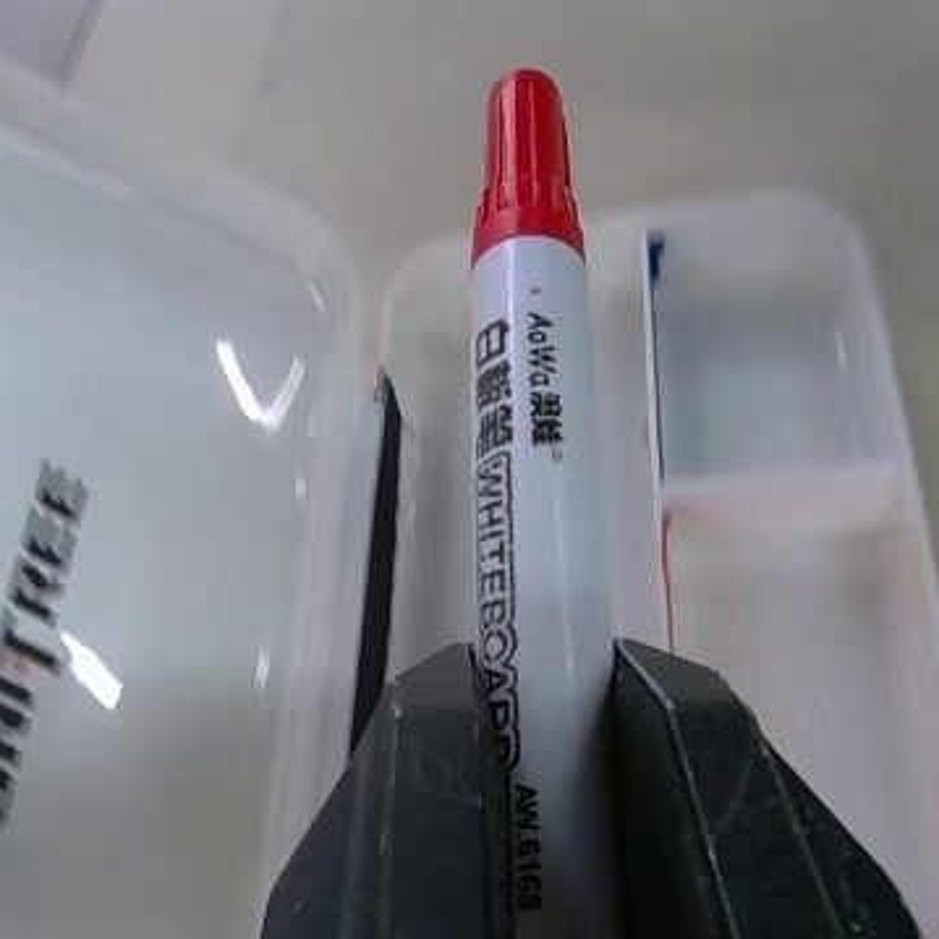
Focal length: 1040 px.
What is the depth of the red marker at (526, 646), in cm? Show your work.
Real size ≈ 1.2 cm
Opposite edges: (477, 648), (610, 644)
Size in the image = √((610 - 477)² + (648 - 644)²) = 133 px
Depth = focal length · real size / size in the image = 1040 · 1.2 / 133 = 9.4 cm
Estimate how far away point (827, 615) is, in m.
0.158
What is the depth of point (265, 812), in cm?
16.2
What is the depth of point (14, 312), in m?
0.159
